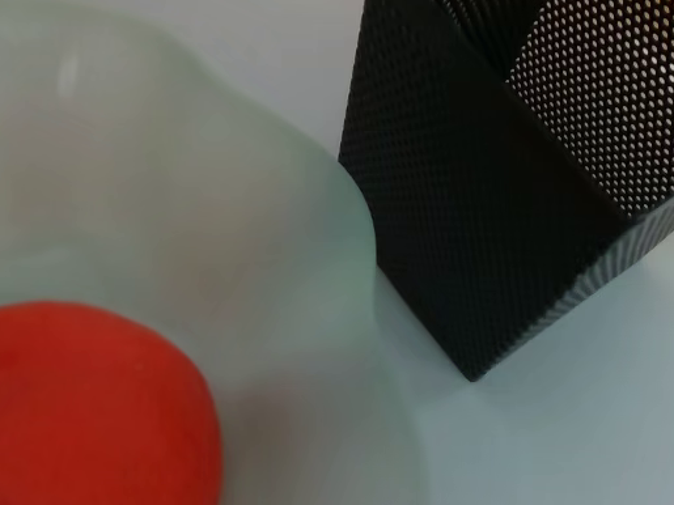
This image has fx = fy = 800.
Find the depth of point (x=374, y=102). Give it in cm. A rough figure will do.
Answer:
18
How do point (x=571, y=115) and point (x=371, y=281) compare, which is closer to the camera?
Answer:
point (x=371, y=281)
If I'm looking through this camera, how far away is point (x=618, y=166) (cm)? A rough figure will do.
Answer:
23
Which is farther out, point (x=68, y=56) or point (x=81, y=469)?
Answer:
point (x=68, y=56)
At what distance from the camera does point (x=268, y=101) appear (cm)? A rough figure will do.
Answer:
26
